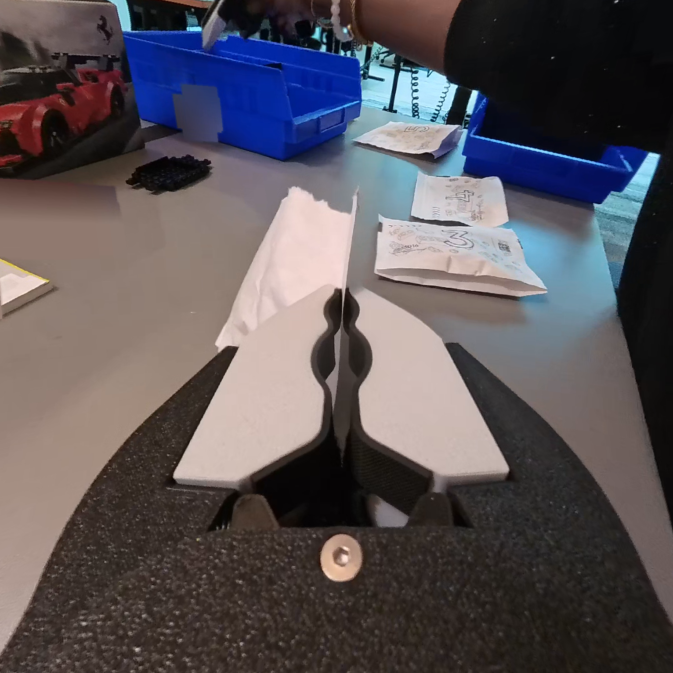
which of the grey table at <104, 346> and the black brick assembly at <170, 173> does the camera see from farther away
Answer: The black brick assembly.
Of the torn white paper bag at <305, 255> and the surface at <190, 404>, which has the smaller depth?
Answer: The surface at <190, 404>.
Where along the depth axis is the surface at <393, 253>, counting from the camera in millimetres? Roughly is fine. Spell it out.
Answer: Three hundred millimetres.
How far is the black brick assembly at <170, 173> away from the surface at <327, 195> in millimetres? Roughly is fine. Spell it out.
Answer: One hundred seventy-six millimetres.
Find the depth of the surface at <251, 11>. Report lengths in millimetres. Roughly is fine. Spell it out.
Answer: Four hundred twenty-five millimetres.
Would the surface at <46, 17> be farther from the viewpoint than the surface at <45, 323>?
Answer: Yep.
